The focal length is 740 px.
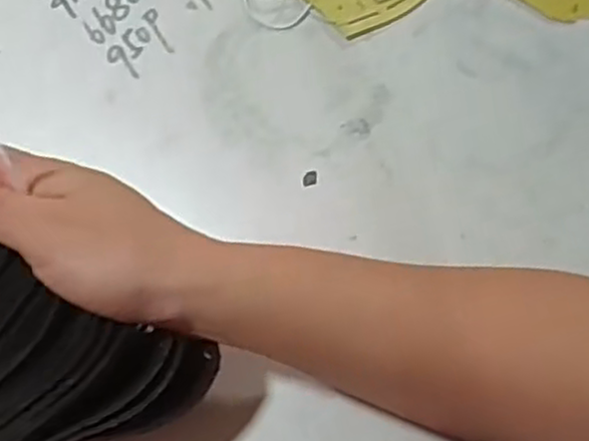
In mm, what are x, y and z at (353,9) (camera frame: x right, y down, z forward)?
(34, -121, 421)

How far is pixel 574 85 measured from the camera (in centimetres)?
40.9

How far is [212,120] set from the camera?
412 millimetres

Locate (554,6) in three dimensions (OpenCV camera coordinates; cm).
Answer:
(15.1, -12.4, 42.1)

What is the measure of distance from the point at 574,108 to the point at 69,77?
0.282m

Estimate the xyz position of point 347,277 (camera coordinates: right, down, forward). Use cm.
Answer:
(2.2, 2.3, 30.6)

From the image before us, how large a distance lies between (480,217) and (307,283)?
126mm

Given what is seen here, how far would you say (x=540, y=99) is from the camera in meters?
0.408

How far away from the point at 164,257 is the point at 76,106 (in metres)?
0.153

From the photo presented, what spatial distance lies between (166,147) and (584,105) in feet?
0.762

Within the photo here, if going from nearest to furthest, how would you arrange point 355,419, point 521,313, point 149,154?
point 521,313, point 355,419, point 149,154

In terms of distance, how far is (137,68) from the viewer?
1.381 ft

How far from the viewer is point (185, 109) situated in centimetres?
41.5

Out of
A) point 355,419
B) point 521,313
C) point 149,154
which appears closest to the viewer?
point 521,313

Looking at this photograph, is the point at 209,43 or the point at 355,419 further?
the point at 209,43

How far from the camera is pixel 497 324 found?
296 mm

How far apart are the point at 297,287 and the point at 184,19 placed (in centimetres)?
20.1

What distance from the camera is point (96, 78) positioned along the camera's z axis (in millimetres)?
418

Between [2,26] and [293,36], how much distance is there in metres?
0.167

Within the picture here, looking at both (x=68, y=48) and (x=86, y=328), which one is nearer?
(x=86, y=328)

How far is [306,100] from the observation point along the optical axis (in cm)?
41.1

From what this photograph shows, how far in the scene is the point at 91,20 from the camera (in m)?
0.429

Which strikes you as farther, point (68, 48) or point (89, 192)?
point (68, 48)
